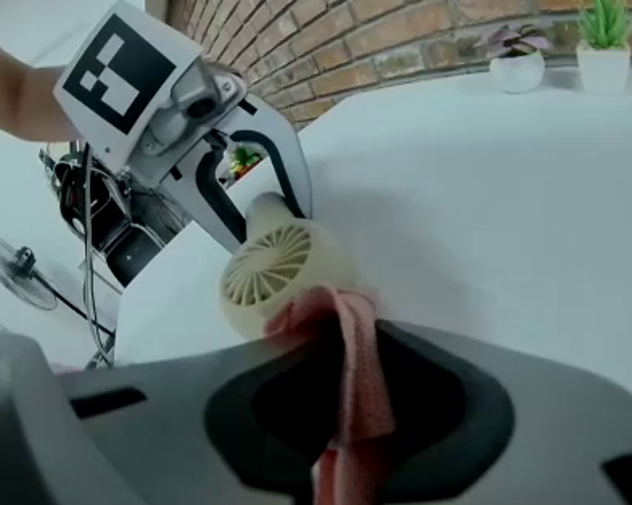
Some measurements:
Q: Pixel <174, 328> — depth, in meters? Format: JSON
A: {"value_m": 0.228}
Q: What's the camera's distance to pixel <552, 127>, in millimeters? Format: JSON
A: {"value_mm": 120}
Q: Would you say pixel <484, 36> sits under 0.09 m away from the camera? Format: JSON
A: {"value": false}
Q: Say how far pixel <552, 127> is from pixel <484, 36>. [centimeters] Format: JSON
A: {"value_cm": 21.2}
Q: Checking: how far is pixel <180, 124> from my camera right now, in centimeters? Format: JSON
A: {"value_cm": 14.0}
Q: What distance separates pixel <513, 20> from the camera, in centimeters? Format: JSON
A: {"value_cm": 14.9}
